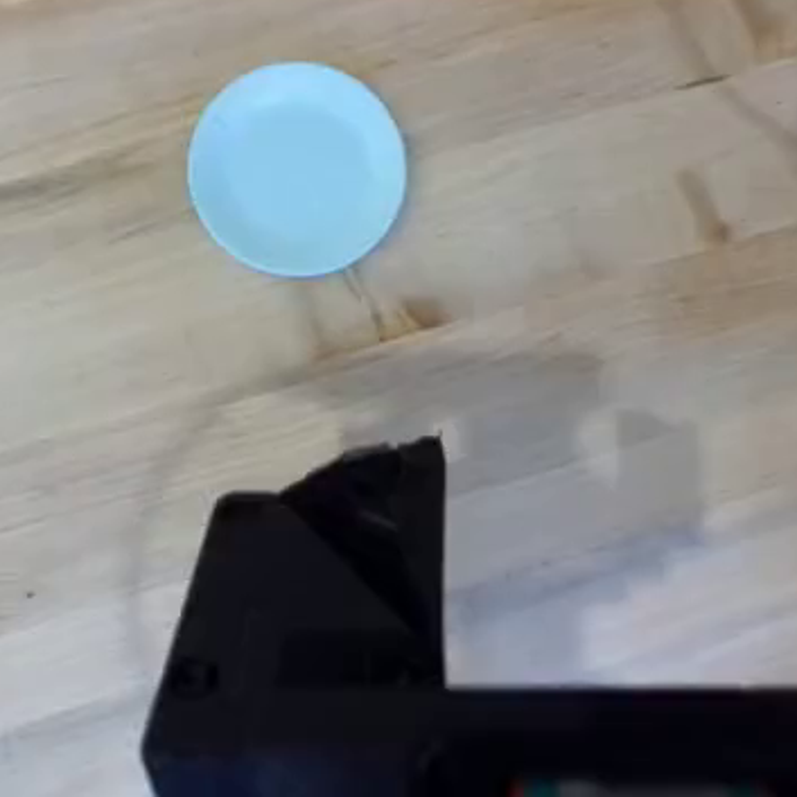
width (the light blue plate located at [296, 170]) (cm) = 11
the light blue plate located at [296, 170] z-depth (cm) = 44
